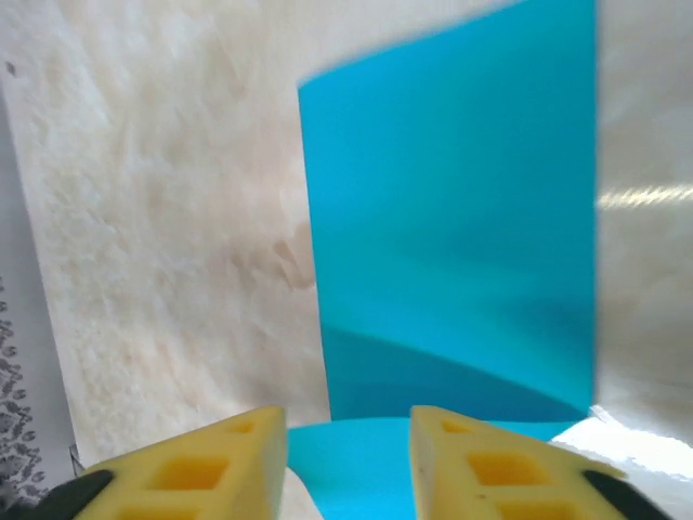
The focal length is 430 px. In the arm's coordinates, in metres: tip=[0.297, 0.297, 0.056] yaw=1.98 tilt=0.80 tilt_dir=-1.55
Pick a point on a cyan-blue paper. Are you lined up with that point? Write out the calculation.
Cyan-blue paper: pixel (450, 141)
Spot straight below the gripper: (457, 362)
Error right in the image ≈ -0.005 m
Error up in the image ≈ 0.064 m
Image right, in the arm's axes = (cos(yaw), sin(yaw)) = (cos(1.98), sin(1.98)) = (-0.398, 0.917)
Image up, in the arm's axes = (-sin(yaw), cos(yaw)) = (-0.917, -0.398)
Move = error right × image right + error up × image up = -0.005 × (-0.398, 0.917) + 0.064 × (-0.917, -0.398) = (-0.057, -0.030) m
New position = tip + move = (0.297, 0.297) + (-0.057, -0.030) = (0.240, 0.267) m
Distance to move = √((-0.057)² + (-0.030)²) = 0.064 m
Lined up (within 0.02 m)? 0.064 ≥ 0.02, so no
